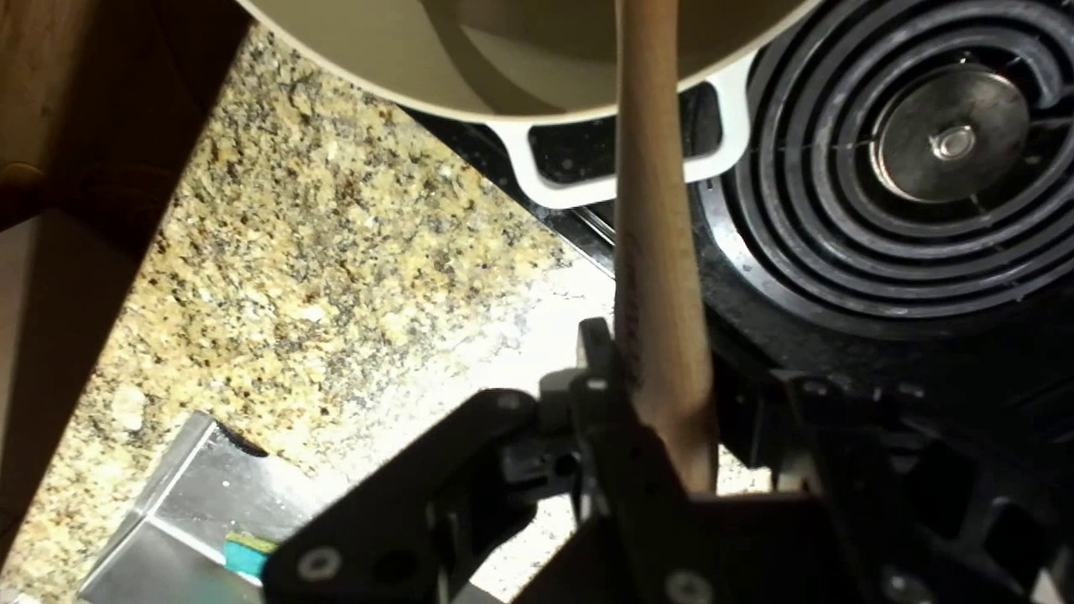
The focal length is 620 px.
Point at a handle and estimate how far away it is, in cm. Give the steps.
Pixel: (658, 252)
Edge pixels: (616, 251), (694, 244)
Apparent span = √((694 − 616)² + (251 − 244)²) = 78 px
Physical span ≈ 1.9 cm
Depth = focal length × physical span / apparent span = 620 × 1.9 / 78 = 15.1 cm
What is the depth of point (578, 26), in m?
0.25
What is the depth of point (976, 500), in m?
0.10
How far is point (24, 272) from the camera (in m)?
1.30
